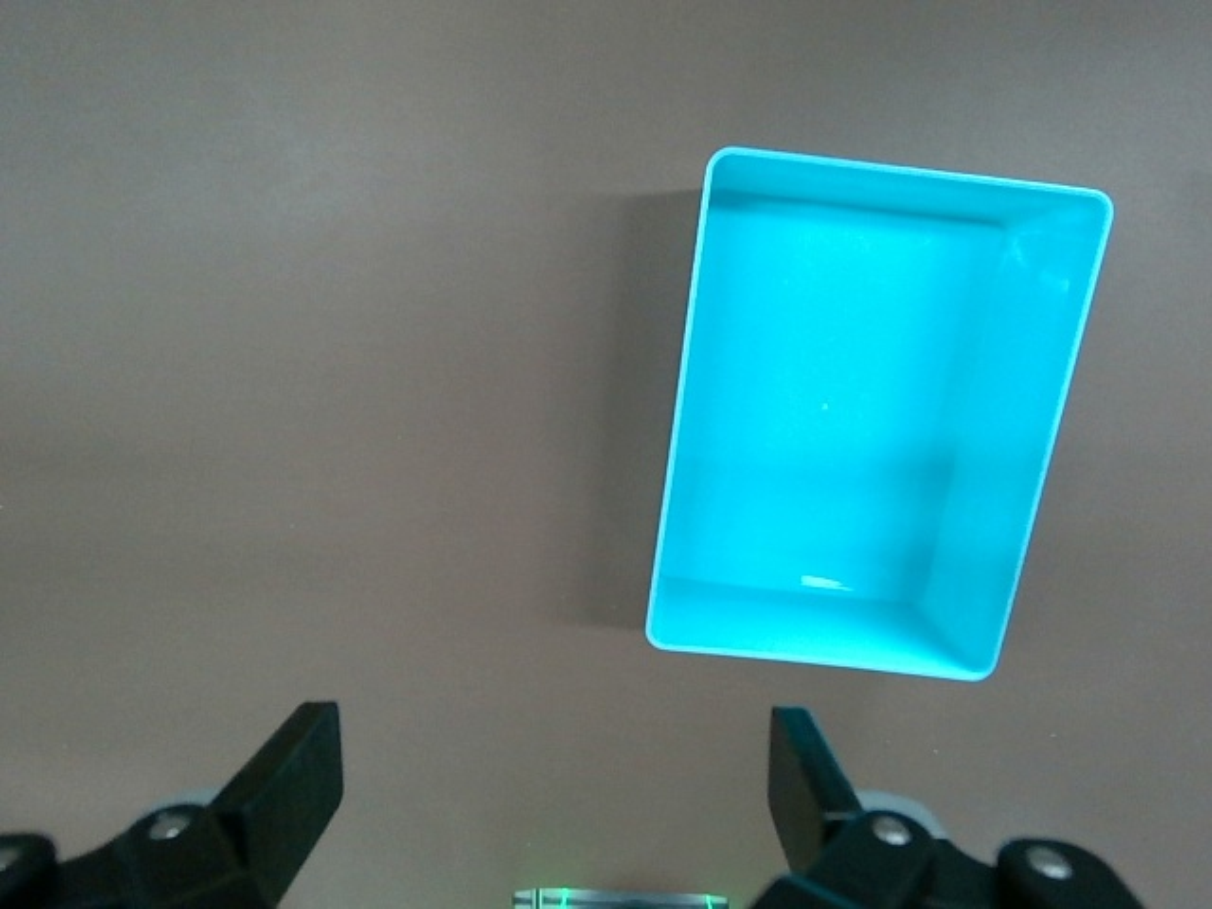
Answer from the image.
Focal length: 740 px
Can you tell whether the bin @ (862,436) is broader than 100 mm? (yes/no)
yes
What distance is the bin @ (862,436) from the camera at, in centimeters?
55.9 cm
